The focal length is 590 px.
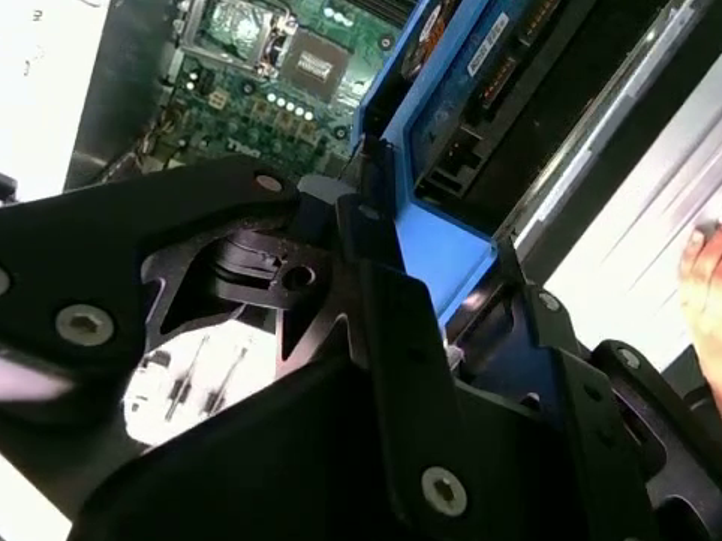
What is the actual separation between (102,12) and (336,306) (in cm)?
24.6

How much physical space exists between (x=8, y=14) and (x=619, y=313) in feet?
1.665

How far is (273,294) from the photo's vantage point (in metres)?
0.109

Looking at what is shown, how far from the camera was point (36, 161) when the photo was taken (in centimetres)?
31.7

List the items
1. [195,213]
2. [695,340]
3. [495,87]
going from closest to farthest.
1. [195,213]
2. [495,87]
3. [695,340]

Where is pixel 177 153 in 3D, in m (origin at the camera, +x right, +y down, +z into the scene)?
(-0.140, -0.090, 0.458)

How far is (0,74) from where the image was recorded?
29.3cm

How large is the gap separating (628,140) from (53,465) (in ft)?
0.920

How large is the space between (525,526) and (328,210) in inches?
2.65

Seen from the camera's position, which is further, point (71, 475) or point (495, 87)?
point (495, 87)

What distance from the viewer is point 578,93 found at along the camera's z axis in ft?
0.399

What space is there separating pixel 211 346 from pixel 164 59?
27.4 cm

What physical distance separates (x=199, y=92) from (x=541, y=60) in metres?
0.358

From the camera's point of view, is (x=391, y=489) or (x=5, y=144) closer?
(x=391, y=489)

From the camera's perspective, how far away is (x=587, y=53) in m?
0.117

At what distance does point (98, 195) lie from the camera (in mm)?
85

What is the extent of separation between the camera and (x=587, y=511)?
0.235 feet

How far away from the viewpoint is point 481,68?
0.127 meters

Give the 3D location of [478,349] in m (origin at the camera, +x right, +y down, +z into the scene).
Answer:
(0.026, 0.017, 0.128)

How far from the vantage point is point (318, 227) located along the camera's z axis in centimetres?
11.3

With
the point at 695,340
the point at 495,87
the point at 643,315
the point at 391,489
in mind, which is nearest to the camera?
the point at 391,489

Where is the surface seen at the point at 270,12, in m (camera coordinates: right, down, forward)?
(-0.061, -0.173, 0.393)

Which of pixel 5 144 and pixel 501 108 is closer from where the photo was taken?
pixel 501 108
